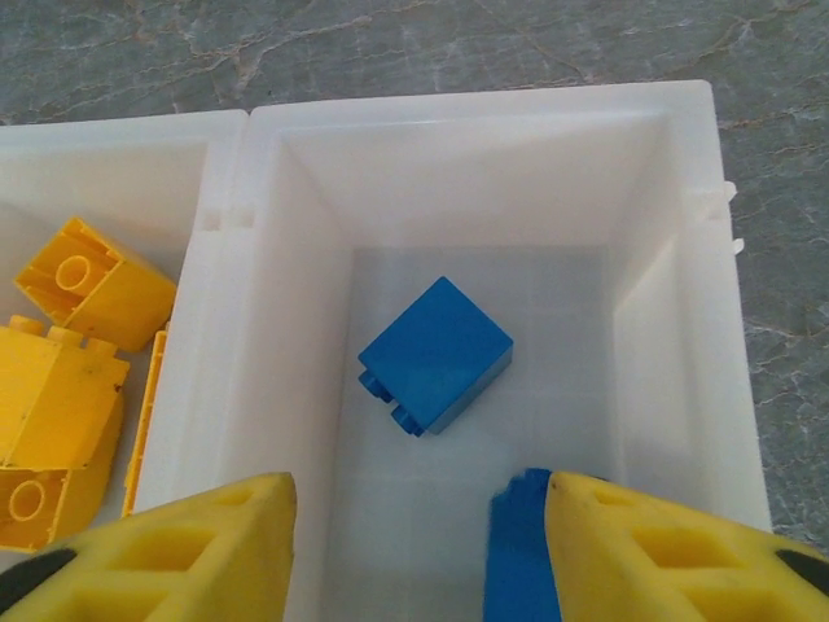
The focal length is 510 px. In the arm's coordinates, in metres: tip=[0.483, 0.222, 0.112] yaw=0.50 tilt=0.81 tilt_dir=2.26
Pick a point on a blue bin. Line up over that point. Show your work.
Blue bin: at (648, 298)
Going straight down, the gripper lands at: (470, 492)
Gap right in the picture ~ 0.056 m
Gap up in the picture ~ 0.050 m
Picture right, in the arm's axes = (cos(yaw), sin(yaw)) = (cos(0.50), sin(0.50)) = (0.878, 0.479)
Picture up, in the arm's axes = (-sin(yaw), cos(yaw)) = (-0.479, 0.878)
Move = gap right * picture right + gap up * picture up = 0.056 * (0.878, 0.479) + 0.050 * (-0.479, 0.878) = (0.025, 0.071) m
Target = tip + move = (0.483, 0.222) + (0.025, 0.071) = (0.508, 0.293) m
Distance to move = sqrt(0.025**2 + 0.071**2) = 0.075 m
Lined up already (within 0.02 m)? 0.075 >= 0.02, so no
